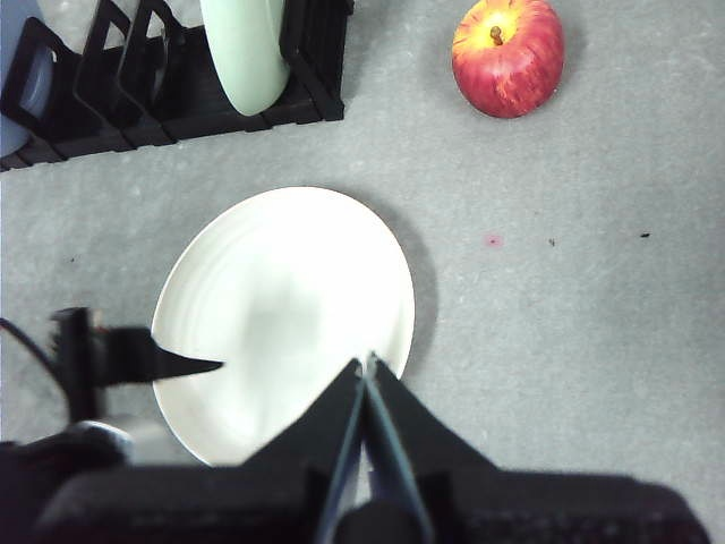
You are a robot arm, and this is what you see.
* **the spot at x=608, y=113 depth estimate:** 14 inches
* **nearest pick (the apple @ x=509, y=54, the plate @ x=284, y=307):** the apple
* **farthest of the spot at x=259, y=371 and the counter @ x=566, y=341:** the spot at x=259, y=371
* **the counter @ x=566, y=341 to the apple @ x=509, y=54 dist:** 7 inches
